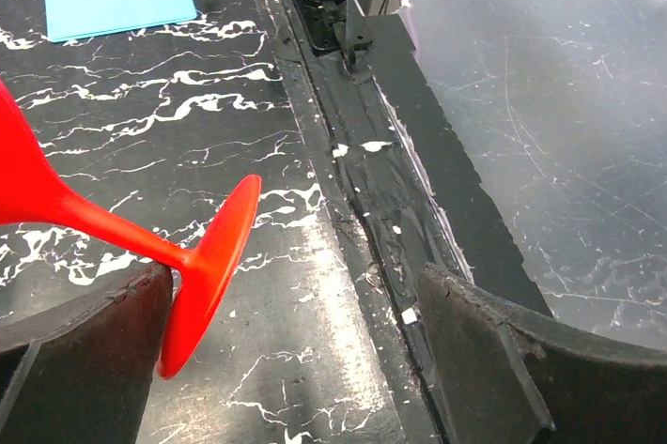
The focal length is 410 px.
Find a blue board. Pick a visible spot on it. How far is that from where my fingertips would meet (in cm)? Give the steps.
Where the fingertips would meet: pixel (295, 271), depth: about 14.9 cm
Blue board: pixel (84, 14), depth: about 45.1 cm
Forward = object depth - fingertip depth = 45.1 - 14.9 = 30.2 cm
Right of the fingertips: about -24.2 cm
Down from the fingertips: about -25.2 cm
Straight-line distance = sqrt(forward^2 + right^2 + down^2) = sqrt(30.2^2 + (-24.2)^2 + (-25.2)^2) = 46.2 cm
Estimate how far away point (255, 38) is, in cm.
45.1
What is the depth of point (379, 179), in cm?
37.6
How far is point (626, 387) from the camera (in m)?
0.054
